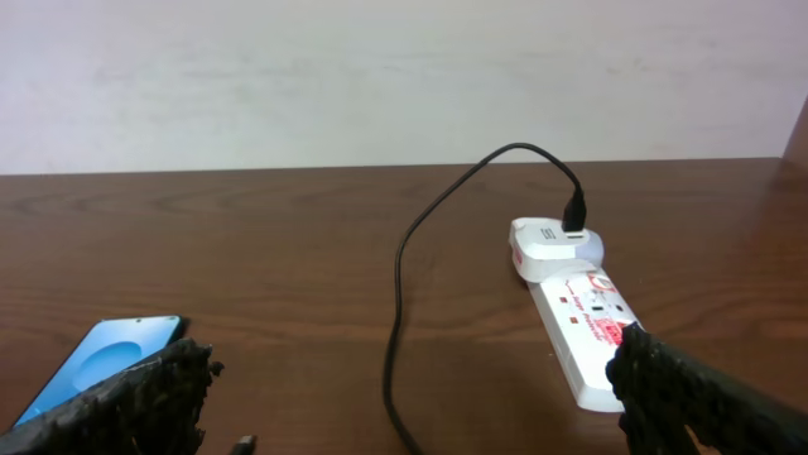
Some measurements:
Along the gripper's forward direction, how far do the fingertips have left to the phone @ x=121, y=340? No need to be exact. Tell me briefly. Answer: Roughly 18 cm ahead of the tips.
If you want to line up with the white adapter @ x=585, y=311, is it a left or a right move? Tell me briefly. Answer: Right, I think.
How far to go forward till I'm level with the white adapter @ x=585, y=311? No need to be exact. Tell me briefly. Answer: Roughly 18 cm ahead of the tips.
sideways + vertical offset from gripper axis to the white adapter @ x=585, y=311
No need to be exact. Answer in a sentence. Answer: Move the gripper 13 cm to the right and 11 cm down.
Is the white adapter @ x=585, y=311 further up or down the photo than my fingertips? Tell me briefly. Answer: In the photo, the white adapter @ x=585, y=311 appears further up.
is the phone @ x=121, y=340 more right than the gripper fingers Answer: nope
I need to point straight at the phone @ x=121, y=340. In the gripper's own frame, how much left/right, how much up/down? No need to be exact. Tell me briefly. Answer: Move 22 cm to the left and 14 cm down.
